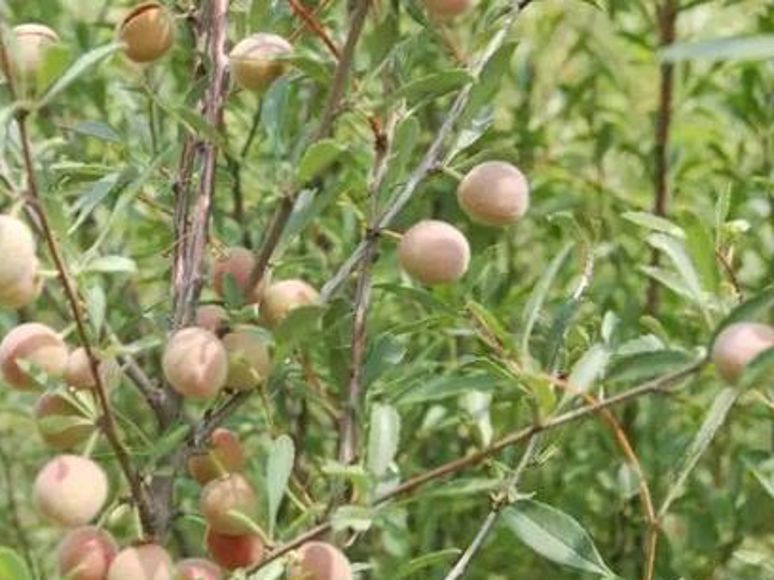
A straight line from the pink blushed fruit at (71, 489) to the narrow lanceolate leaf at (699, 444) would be 18.4 cm long.
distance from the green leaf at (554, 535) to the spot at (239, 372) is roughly 10.6 cm
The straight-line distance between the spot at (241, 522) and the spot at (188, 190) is 10.7 cm.
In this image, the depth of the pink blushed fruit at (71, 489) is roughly 68.8 cm.
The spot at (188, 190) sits 76.2 cm from the camera.
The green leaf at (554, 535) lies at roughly 74.6 cm from the camera.
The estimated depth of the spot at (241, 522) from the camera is 71.4 cm.
